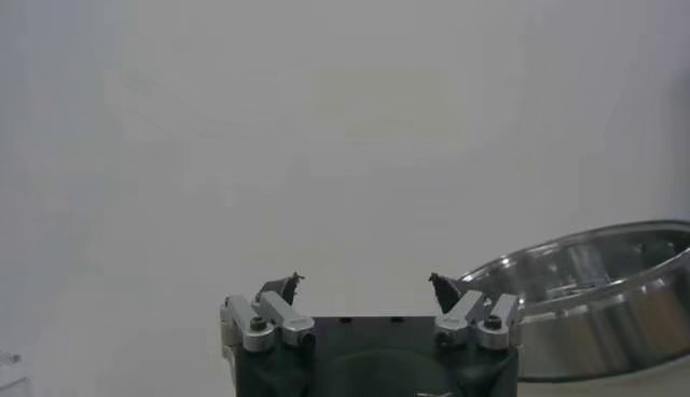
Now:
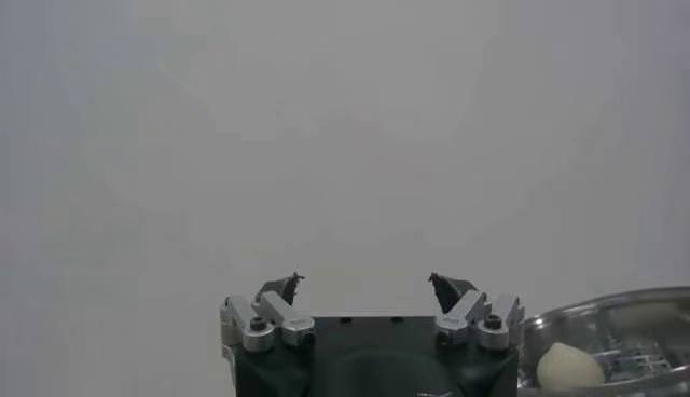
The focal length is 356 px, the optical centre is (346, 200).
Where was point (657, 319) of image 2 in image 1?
[611, 254]
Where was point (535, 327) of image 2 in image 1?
[501, 266]
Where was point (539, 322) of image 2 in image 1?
[505, 261]
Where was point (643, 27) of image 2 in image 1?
out of view
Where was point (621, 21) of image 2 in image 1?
out of view
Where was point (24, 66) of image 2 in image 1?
out of view
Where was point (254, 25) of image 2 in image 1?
out of view
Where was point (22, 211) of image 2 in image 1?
out of view
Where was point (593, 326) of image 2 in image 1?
[554, 264]
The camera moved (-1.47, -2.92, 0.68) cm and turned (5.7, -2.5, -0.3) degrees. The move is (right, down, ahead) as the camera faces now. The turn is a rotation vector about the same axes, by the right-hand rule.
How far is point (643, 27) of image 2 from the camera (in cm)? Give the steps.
Match in image 1: out of view, so can't triangulate
Estimated depth ≈ 63.2 cm
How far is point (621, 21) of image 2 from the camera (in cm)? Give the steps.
Match in image 1: out of view, so can't triangulate
Estimated depth ≈ 63.0 cm
